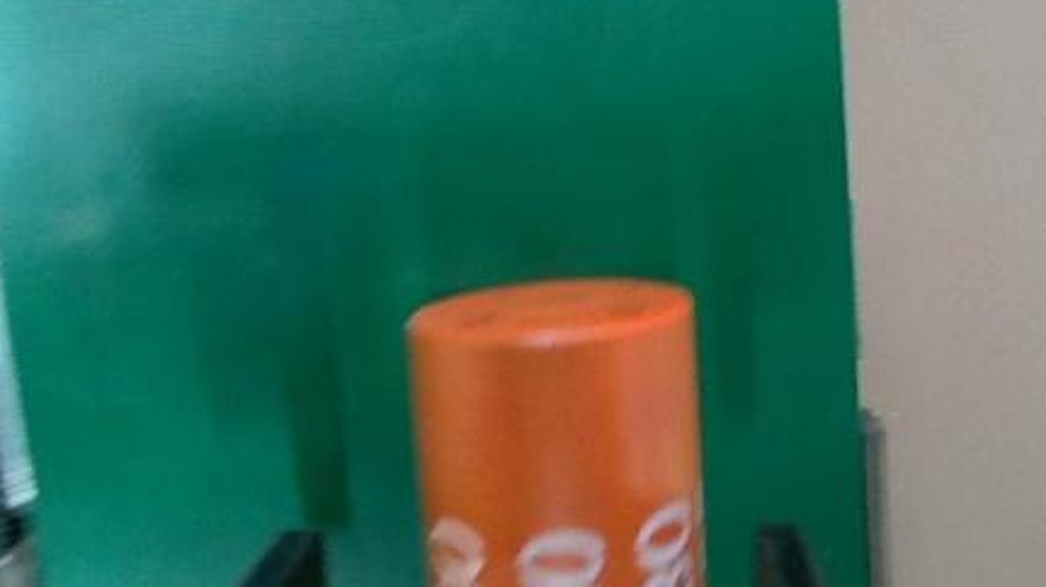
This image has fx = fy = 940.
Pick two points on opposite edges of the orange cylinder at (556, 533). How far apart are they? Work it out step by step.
Actual span ≈ 4.1 cm
Edge pixels: (425, 539), (701, 527)
Span in pixels = √((701 − 425)² + (539 − 527)²) = 276 px
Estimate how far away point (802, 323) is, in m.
0.179
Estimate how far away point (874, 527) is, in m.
0.191
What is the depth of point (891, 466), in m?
0.269
